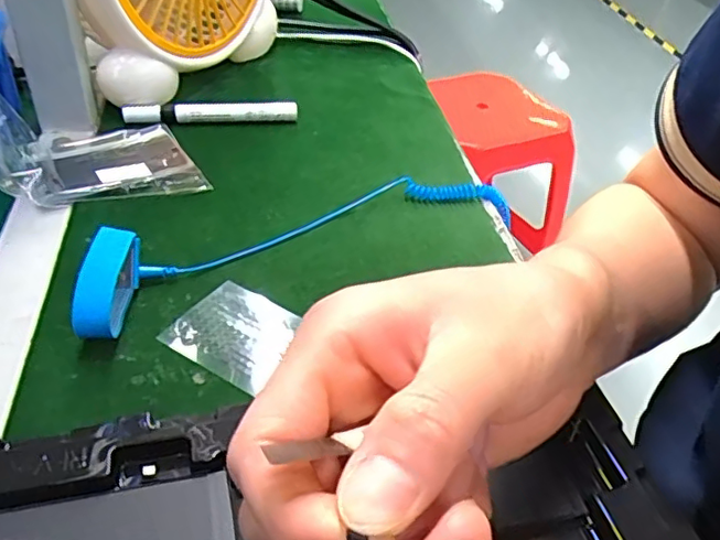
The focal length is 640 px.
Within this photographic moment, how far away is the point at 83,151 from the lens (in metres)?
0.475

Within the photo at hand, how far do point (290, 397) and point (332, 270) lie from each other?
252 millimetres

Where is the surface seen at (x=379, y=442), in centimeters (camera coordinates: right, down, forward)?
(0.4, 3.8, 14.1)

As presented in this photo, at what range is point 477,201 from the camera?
473mm

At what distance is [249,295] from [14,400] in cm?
13.5

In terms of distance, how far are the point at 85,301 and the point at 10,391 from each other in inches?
2.28

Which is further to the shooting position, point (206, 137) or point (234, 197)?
point (206, 137)

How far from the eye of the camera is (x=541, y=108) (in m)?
1.248

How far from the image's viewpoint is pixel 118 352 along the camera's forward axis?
0.340 m

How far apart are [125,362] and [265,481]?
22.0 cm

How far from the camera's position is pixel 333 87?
59.9 cm

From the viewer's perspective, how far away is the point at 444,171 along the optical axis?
51.1 centimetres

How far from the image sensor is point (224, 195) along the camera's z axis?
45.7 cm

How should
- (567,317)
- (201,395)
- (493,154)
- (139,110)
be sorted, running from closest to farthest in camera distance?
(567,317) < (201,395) < (139,110) < (493,154)

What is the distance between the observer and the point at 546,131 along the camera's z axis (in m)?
1.242

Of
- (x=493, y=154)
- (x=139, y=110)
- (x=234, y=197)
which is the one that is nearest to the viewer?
(x=234, y=197)

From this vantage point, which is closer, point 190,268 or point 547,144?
point 190,268

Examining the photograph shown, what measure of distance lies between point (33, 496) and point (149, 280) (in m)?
0.169

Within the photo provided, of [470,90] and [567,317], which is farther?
[470,90]

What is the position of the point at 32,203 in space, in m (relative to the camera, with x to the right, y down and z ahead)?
(-0.210, -0.043, 0.402)

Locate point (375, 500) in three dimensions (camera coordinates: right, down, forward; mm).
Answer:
(3, 48, 133)

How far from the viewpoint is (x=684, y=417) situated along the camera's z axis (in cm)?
30.3

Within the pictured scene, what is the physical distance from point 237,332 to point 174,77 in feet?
0.981
